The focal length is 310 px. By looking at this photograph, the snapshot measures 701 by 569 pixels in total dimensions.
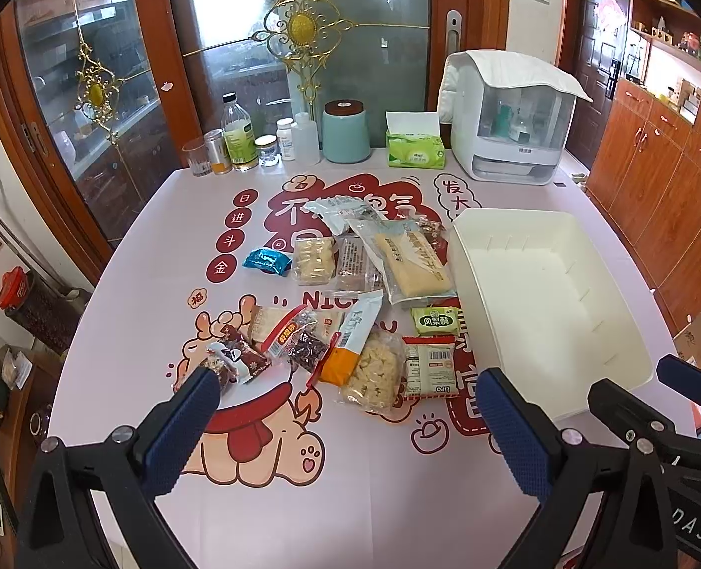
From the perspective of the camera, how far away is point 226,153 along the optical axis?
652 millimetres

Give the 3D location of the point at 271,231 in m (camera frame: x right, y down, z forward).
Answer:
(-0.141, -0.096, 0.534)

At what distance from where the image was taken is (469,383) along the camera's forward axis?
1.133 ft

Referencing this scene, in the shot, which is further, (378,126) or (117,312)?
(378,126)

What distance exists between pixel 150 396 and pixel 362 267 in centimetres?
35.0

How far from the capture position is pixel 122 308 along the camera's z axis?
0.436 metres

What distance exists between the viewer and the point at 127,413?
1.051 feet

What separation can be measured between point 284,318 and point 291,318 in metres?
0.010

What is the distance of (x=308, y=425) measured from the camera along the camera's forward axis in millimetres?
324

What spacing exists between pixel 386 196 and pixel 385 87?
0.312 meters

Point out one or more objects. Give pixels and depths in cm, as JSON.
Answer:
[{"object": "empty white bin", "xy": [544, 304], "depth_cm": 40.7}, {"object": "white covered appliance", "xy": [511, 120], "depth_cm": 50.4}, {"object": "pink printed tablecloth", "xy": [256, 502], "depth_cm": 26.3}, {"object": "teal canister", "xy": [346, 130], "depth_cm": 60.6}, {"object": "green tissue box", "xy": [415, 149], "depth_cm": 61.5}]

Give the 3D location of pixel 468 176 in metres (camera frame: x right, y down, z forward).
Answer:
(0.271, -0.245, 0.631)

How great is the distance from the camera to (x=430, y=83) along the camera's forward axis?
0.611m

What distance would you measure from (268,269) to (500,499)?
450 millimetres

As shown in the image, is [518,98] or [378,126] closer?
[518,98]

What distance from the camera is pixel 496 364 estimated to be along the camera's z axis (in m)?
0.284

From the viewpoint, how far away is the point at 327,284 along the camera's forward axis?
0.450 metres

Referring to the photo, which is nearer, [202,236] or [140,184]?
[202,236]
